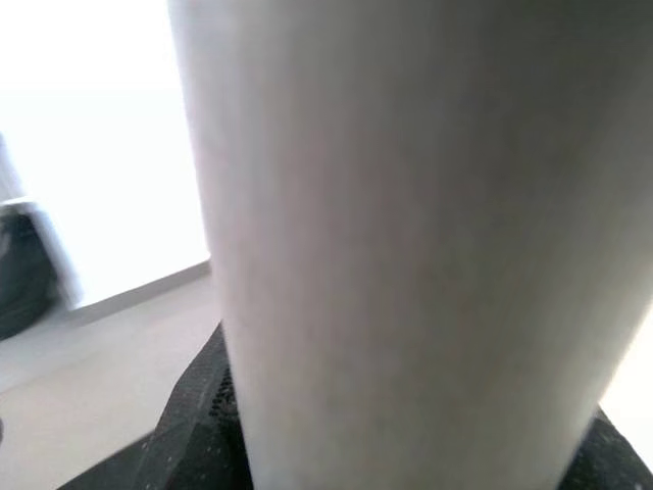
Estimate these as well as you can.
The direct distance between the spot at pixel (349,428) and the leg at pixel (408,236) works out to 1.2 in.
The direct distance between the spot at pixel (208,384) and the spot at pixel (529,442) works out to 2.0 in.
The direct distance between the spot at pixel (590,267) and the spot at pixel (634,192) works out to 0.4 in.
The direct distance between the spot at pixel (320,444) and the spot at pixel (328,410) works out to 0.3 in.
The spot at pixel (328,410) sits 2.3 in from the camera.
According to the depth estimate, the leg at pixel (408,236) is 1.8 in from the camera.
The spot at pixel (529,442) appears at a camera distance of 2.4 in.
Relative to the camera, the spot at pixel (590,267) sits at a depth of 1.9 in.
